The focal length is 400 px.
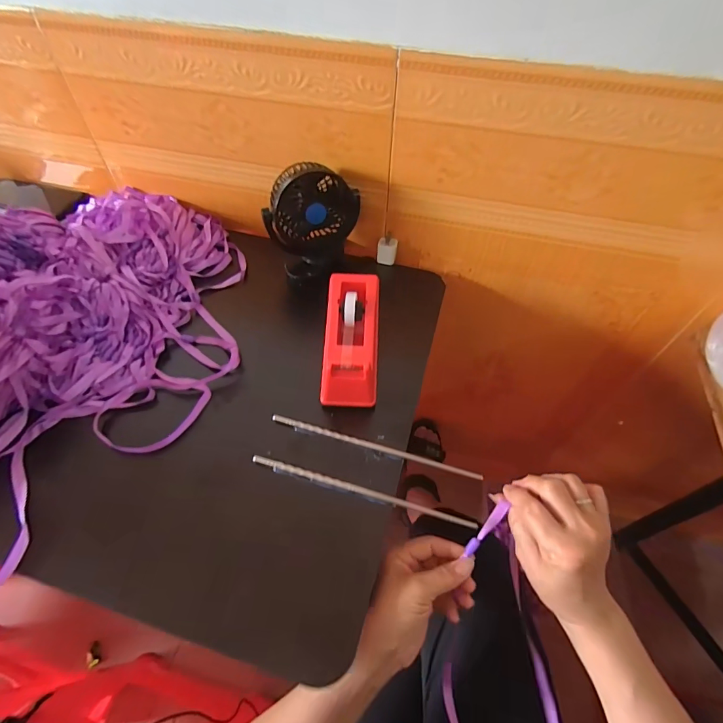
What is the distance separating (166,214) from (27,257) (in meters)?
0.182

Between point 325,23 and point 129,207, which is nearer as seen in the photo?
point 129,207

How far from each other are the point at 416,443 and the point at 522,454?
0.263 meters

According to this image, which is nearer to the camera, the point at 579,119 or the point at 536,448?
the point at 579,119

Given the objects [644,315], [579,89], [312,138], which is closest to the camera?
[579,89]

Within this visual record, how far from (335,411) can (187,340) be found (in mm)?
212

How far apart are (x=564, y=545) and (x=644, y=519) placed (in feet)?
2.403

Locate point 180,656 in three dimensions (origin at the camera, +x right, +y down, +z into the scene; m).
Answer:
(-0.427, 0.696, 0.934)

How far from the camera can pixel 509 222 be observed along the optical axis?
53.0 cm

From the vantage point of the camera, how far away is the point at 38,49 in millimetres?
523

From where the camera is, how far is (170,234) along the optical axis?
58.2 centimetres

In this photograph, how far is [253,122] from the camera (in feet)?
1.681

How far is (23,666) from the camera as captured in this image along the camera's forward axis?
0.907 metres

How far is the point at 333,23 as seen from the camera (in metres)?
0.861

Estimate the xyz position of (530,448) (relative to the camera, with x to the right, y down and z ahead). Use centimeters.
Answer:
(40.6, 20.9, 94.8)

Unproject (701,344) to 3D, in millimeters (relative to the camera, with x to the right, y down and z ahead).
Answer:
(455, -23, 529)

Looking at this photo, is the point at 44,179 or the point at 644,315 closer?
the point at 644,315

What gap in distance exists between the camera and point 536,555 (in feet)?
1.144

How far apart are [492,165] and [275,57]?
280 mm

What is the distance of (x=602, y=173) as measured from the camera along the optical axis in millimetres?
452

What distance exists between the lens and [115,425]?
0.435 m

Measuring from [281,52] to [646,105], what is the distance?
0.389 metres

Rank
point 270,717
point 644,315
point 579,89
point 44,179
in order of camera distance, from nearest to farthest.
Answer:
point 270,717, point 579,89, point 644,315, point 44,179
